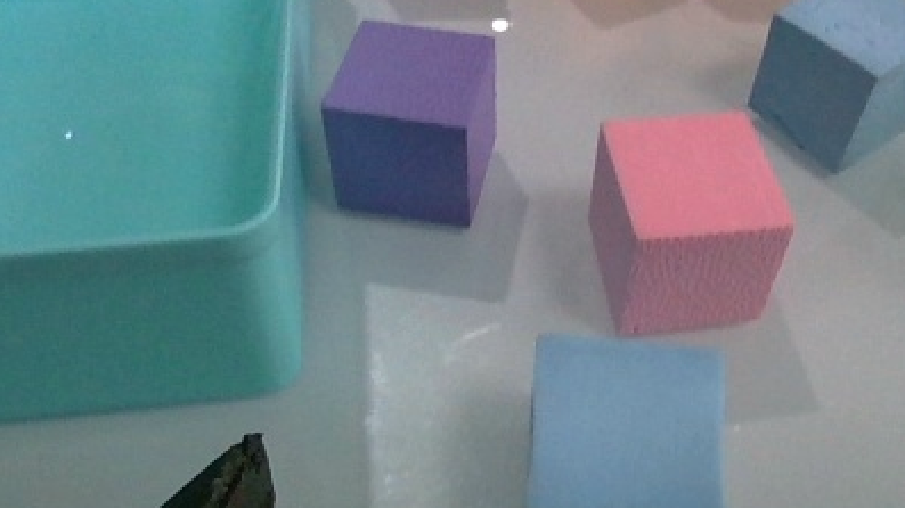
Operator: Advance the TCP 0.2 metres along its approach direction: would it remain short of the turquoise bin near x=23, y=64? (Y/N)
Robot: Y
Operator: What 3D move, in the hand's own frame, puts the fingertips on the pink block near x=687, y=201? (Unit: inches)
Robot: In the gripper's frame, the offset from the fingertips to the pink block near x=687, y=201 is 1.8 inches to the right, 3.2 inches down and 8.3 inches forward.
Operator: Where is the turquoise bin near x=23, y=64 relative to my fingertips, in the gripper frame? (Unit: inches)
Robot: The hand-frame displacement from the fingertips to the turquoise bin near x=23, y=64 is 10.3 inches to the left, 3.2 inches down and 14.0 inches forward.
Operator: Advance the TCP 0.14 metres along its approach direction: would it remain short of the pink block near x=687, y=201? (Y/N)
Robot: Y
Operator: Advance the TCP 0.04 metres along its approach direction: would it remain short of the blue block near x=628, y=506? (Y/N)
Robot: Y
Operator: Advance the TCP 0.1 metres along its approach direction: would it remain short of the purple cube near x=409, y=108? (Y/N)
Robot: Y
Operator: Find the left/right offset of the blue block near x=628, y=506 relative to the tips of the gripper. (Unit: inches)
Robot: 0.7 inches to the right to line up with the blue block near x=628, y=506.
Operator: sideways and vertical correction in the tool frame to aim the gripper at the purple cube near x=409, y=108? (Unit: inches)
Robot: In the gripper's own frame, pointing the fingers straight at the purple cube near x=409, y=108 calls for a shift of 2.2 inches to the left and 2.5 inches down.
